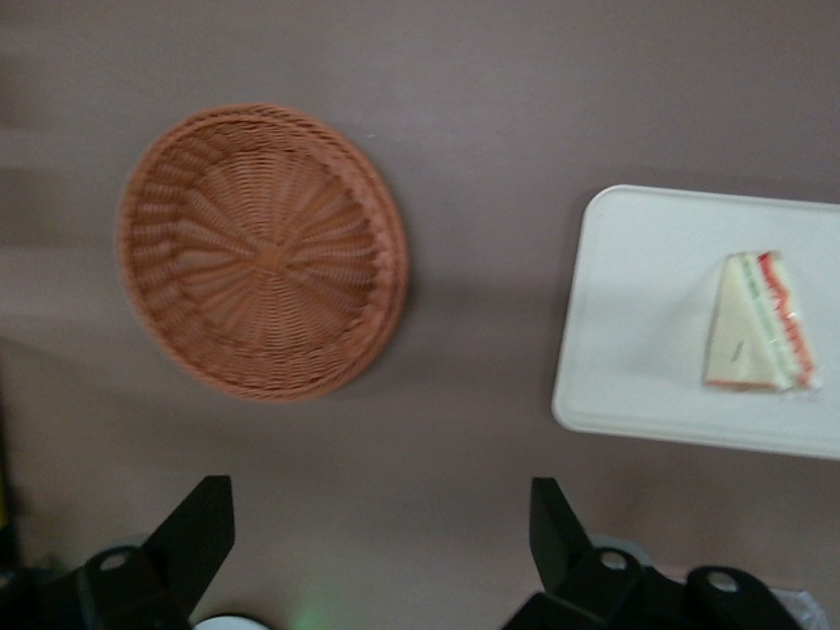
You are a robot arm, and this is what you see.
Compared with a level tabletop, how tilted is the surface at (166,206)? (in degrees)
56°

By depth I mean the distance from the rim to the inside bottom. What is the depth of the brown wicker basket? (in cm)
4.5 centimetres

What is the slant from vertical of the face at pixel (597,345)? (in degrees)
90°

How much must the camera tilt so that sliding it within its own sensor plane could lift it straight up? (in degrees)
75°

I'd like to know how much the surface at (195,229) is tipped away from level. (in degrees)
4°

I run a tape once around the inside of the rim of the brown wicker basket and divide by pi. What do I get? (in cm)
27.3 centimetres

